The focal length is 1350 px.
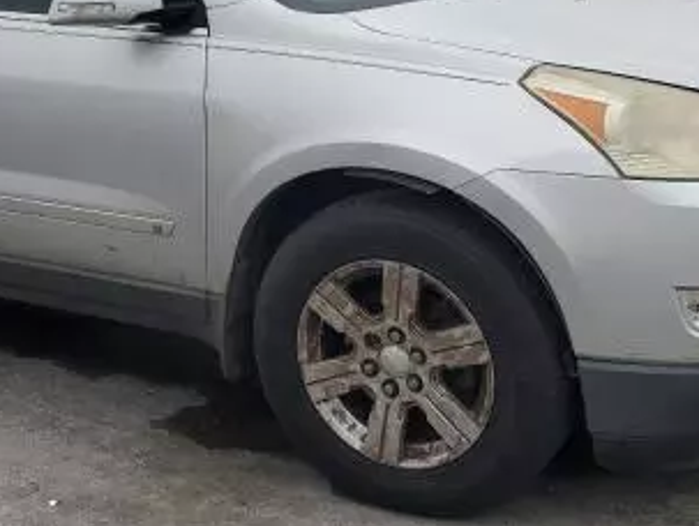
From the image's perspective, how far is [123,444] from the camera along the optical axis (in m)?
4.04

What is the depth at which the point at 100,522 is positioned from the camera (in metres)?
3.51

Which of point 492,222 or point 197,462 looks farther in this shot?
point 197,462

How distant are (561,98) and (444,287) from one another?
535 millimetres

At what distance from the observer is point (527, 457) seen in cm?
333

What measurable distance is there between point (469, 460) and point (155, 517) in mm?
838

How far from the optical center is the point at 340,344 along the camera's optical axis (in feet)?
11.8

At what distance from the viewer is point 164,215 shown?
12.3 ft

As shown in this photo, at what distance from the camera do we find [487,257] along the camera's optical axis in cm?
325

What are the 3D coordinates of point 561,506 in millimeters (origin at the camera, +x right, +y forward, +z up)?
(552, 3627, -636)

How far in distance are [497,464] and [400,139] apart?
0.83 meters

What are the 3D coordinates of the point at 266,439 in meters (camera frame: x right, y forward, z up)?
(-0.25, 4.09, -0.53)

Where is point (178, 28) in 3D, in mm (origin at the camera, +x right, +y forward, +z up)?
(-469, 3659, 645)

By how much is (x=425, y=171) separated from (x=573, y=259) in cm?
41

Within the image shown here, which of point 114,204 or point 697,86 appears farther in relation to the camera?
point 114,204

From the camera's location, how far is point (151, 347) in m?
4.93

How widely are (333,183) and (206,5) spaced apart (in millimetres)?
616

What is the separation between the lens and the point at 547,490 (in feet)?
12.2

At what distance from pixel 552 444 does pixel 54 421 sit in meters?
1.67

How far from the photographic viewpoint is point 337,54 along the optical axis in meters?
3.43
